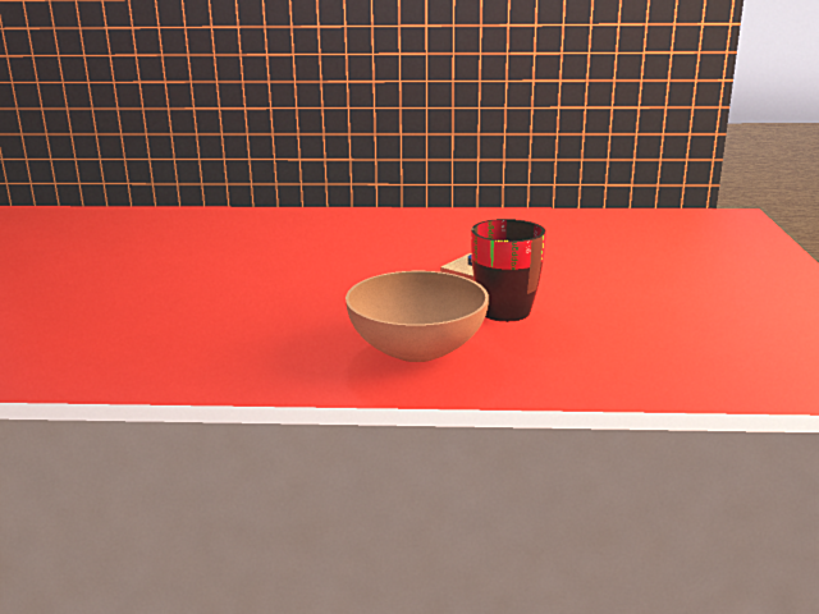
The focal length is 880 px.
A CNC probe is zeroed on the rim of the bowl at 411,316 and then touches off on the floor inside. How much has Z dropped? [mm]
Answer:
Roughly 51 mm
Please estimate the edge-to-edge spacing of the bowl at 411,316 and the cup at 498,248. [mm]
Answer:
Roughly 28 mm
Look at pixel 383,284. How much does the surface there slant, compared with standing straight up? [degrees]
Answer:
Roughly 9°
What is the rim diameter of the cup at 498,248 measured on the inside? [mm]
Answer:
Roughly 69 mm
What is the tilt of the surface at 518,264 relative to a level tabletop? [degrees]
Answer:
Roughly 86°
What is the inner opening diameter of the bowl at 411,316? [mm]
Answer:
Roughly 130 mm
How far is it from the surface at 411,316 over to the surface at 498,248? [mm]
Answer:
Roughly 112 mm
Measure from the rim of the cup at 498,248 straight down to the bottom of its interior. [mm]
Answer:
Roughly 88 mm
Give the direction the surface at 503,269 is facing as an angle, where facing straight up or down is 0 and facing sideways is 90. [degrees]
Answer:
Roughly 86°
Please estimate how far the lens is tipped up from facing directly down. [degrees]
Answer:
Roughly 67°
